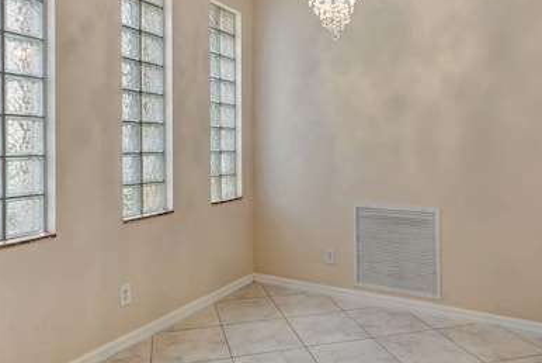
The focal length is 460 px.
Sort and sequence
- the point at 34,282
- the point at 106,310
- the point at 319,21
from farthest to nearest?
the point at 319,21 > the point at 106,310 > the point at 34,282

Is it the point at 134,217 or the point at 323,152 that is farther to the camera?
the point at 323,152

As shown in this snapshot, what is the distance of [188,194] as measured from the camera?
3235 millimetres

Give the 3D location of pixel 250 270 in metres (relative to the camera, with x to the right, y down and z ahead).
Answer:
(-0.18, 0.76, 4.02)

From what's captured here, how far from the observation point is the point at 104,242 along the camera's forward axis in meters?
2.59

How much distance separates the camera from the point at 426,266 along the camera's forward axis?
3.27m

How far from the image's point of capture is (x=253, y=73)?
3.90 metres

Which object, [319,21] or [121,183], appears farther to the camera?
[319,21]

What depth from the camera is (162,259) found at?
9.91ft

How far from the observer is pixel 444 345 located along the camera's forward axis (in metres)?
2.80

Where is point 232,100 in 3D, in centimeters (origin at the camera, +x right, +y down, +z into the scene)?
(-33, -69, 382)

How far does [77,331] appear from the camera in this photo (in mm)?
2472

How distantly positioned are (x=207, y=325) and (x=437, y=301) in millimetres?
1602

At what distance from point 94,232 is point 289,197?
67.9 inches

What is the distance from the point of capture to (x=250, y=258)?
4017 millimetres

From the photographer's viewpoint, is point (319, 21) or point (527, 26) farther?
point (319, 21)

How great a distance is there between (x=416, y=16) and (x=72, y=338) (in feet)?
9.61

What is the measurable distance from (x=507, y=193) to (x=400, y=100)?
934mm

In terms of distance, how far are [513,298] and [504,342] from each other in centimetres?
32

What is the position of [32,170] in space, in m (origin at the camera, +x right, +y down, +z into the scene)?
(-1.16, -0.06, 2.24)

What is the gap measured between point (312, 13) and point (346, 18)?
113cm

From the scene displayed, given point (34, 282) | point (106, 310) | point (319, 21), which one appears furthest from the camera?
point (319, 21)

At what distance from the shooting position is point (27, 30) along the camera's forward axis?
7.09ft
